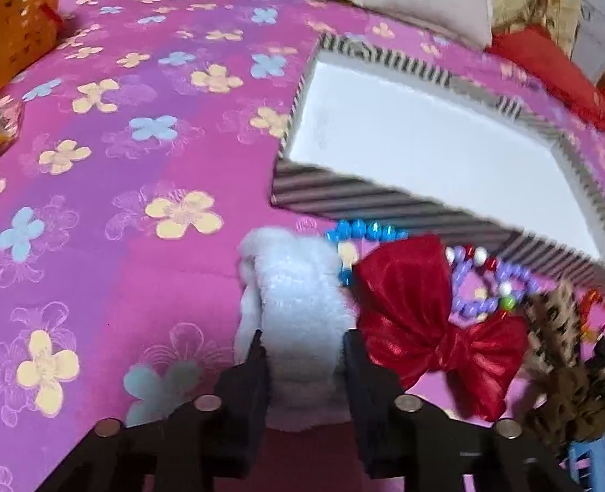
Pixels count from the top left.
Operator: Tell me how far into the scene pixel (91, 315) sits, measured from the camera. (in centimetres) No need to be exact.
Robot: Pixel (91, 315) sits about 14cm away.
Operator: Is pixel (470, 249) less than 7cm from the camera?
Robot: Nope
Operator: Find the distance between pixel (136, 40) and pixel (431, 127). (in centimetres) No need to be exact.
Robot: About 35cm, straight-line.
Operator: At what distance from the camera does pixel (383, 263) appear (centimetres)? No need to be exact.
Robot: Roughly 15cm.
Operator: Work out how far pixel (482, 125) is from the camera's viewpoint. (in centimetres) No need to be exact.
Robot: It's 32cm away.
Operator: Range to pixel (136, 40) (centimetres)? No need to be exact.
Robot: Depth: 31cm.
